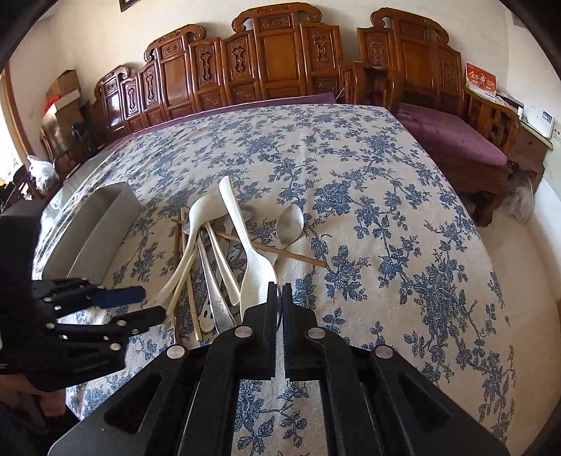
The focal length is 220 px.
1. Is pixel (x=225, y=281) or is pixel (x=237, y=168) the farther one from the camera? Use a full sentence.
Between pixel (x=225, y=281) and pixel (x=237, y=168), the one lying at greater depth is pixel (x=237, y=168).
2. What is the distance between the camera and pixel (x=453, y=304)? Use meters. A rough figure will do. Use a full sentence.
Pixel (x=453, y=304) appears at a camera distance of 0.15 m.
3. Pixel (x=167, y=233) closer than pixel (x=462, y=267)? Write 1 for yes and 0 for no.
0
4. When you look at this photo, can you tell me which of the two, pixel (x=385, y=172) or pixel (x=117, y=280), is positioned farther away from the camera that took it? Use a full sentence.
For pixel (x=385, y=172) versus pixel (x=117, y=280), the deeper object is pixel (x=385, y=172).
